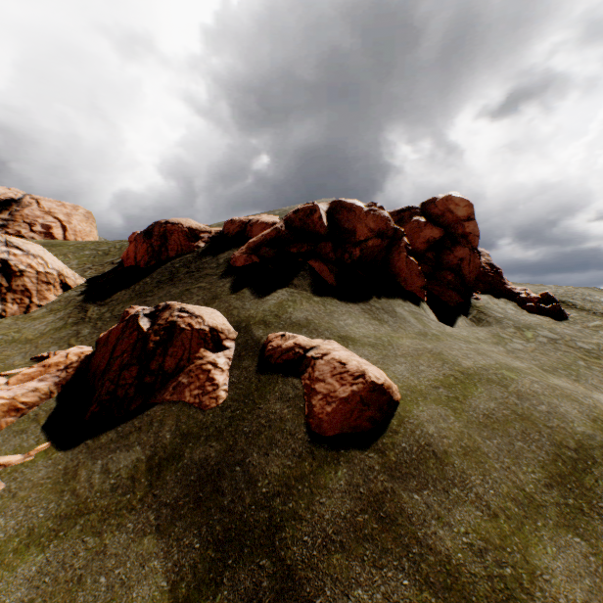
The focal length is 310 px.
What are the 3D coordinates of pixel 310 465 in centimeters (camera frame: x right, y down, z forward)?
(22, 400, 759)

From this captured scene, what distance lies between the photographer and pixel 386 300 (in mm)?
16439

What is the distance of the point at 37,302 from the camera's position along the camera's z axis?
19628 mm

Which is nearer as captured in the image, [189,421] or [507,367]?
[189,421]

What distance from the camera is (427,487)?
711 cm

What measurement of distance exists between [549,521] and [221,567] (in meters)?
7.20

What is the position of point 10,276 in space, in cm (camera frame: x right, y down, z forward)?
(-1753, -150, 1880)

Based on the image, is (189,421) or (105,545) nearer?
(105,545)

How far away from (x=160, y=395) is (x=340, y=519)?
23.0 ft

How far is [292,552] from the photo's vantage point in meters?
6.12

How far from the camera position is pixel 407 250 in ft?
62.0

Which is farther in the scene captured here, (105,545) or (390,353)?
(390,353)

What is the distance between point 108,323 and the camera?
1683 centimetres

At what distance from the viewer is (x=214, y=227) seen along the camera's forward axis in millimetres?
26739

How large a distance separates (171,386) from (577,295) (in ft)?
177

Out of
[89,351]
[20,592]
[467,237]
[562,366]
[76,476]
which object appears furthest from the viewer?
[467,237]

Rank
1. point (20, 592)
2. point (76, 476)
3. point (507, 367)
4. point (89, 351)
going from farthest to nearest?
1. point (89, 351)
2. point (507, 367)
3. point (76, 476)
4. point (20, 592)

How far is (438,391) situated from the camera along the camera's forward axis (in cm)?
1001

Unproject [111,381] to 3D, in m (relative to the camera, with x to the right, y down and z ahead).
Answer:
(-6.59, 2.76, 10.79)

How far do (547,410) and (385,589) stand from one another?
7915 millimetres

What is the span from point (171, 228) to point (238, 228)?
5287 mm

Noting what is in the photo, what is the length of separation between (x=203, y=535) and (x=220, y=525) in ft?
1.35

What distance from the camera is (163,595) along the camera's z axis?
6044mm
